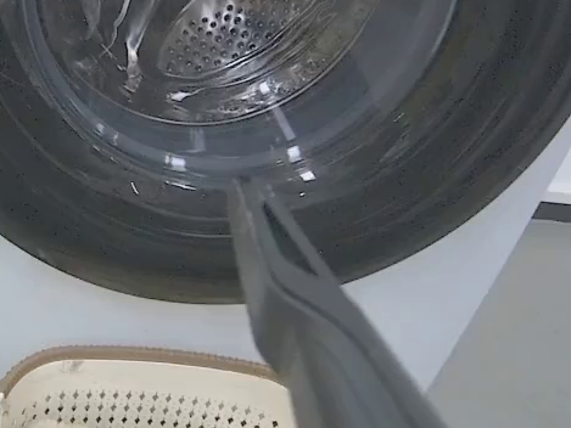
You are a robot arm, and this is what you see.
**how far away is the spot at pixel (358, 381) from the camera in this shot
Measure in inches. No need to be exact. Return JSON.**
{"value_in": 3}

**Identify the one closer to the camera: the spot at pixel (569, 362) or the spot at pixel (436, 100). Return JSON.**
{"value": "spot at pixel (436, 100)"}

**What's the range from the camera to the spot at pixel (183, 334), in inches? No need to be exact. Return JSON.**
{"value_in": 23}

**Estimate, in the real 3D scene, the distance from the spot at pixel (358, 381) to the spot at pixel (183, 334). Measure in inches. No need to be exact. Return JSON.**
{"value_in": 21}

**depth from camera for the spot at pixel (264, 129)
Measure in inches. No need to be exact. Return JSON.**
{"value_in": 21}

**So which is further, the spot at pixel (240, 72) or the spot at pixel (527, 388)? Return JSON.**
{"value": "spot at pixel (527, 388)"}

